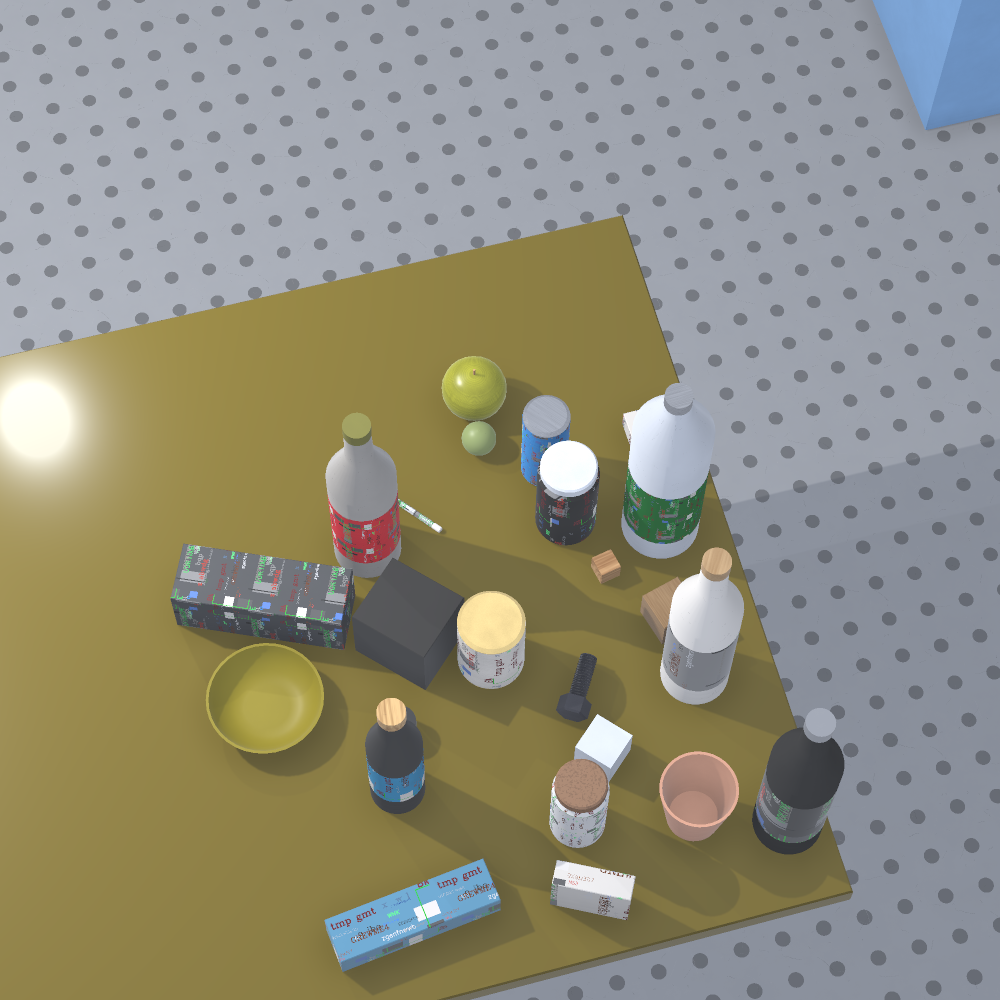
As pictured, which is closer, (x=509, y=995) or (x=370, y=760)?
(x=370, y=760)

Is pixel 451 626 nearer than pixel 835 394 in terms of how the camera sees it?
Yes

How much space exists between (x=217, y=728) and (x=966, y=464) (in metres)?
1.34

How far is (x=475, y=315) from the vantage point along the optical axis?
9.962ft

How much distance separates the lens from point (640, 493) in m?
2.78

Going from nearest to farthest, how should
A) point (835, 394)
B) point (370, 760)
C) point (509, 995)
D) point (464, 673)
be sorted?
point (370, 760) < point (464, 673) < point (509, 995) < point (835, 394)

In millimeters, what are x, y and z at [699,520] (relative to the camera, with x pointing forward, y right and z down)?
(2886, 225, 23)

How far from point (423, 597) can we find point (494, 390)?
28.7 cm

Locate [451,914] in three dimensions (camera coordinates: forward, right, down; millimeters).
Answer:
(2681, -51, 434)

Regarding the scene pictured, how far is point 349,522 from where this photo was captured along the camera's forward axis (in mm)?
2761

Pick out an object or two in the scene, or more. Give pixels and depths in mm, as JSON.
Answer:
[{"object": "bottle", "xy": [395, 759], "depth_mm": 2630}, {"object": "box", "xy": [592, 889], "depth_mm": 2658}]

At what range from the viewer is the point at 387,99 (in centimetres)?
391.3

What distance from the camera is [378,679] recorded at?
283.5 cm

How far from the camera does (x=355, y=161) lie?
3.86 meters

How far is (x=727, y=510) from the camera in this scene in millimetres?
3616

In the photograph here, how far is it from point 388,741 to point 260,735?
24.5 cm

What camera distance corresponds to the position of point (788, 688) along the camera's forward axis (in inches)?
137.82

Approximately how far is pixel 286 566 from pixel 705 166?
131.8 cm
